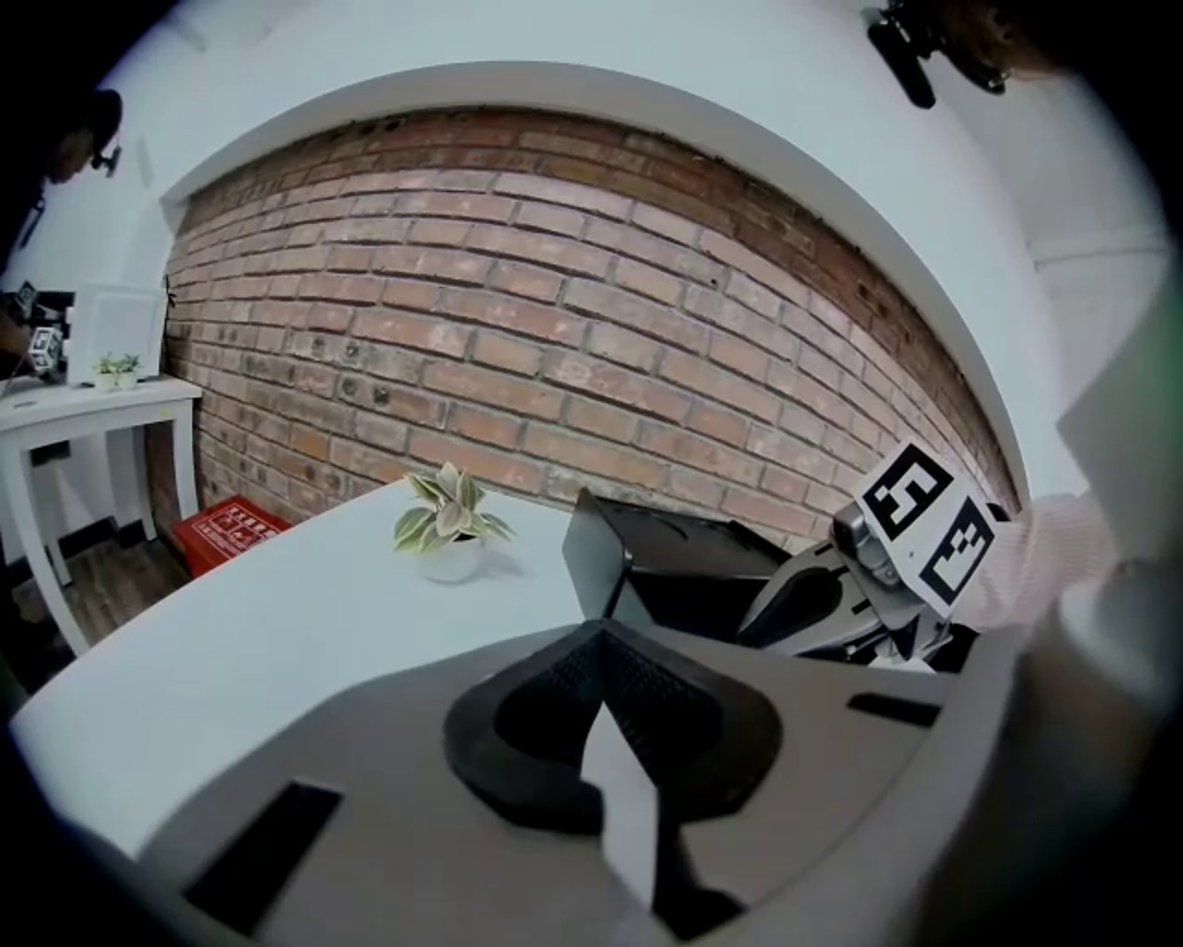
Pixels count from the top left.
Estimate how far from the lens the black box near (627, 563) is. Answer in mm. approx. 182 millimetres
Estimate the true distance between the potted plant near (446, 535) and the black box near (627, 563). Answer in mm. approx. 124 millimetres
